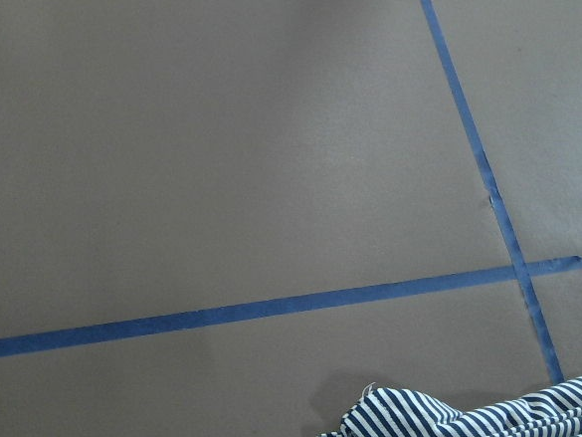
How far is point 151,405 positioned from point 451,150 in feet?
0.89

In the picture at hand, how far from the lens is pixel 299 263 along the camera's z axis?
30.0 centimetres

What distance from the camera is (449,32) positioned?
395 millimetres

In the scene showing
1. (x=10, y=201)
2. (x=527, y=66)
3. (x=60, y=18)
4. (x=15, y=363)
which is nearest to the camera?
(x=15, y=363)

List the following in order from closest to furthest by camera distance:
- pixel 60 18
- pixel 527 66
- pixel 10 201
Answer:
pixel 10 201 → pixel 60 18 → pixel 527 66

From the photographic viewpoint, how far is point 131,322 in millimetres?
270

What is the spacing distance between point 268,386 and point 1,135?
23.3 cm

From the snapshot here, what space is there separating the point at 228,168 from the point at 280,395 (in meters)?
0.15

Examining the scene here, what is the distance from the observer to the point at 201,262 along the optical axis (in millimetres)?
290

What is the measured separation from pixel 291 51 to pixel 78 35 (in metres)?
0.16

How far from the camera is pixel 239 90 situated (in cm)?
33.9

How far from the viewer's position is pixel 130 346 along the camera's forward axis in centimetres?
26.5

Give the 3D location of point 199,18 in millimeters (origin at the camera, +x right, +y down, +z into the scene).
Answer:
(-71, -154, 356)

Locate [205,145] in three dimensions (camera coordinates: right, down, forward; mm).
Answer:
(-59, -50, 319)

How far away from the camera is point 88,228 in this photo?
285 mm

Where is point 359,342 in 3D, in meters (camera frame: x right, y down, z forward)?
(0.043, 0.077, 0.289)

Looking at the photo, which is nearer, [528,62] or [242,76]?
[242,76]

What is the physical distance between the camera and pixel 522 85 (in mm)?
389

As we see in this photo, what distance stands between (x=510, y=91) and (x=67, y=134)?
343 millimetres

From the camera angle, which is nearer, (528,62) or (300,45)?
(300,45)

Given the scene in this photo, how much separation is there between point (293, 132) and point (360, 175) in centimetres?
5.7

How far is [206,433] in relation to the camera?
0.840 feet

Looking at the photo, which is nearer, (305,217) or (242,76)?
(305,217)
